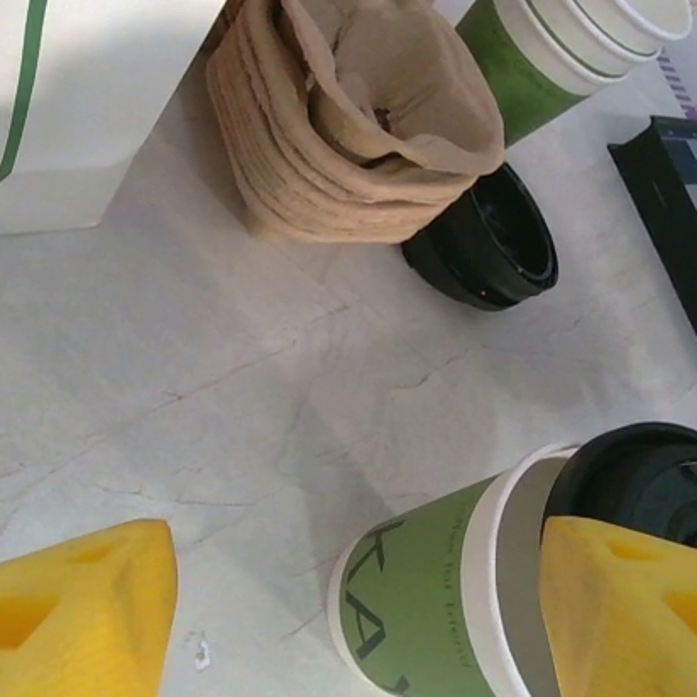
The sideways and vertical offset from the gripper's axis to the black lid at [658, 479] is 3.3 inches to the right and 2.0 inches down.
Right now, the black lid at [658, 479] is 4.9 inches from the gripper tips.
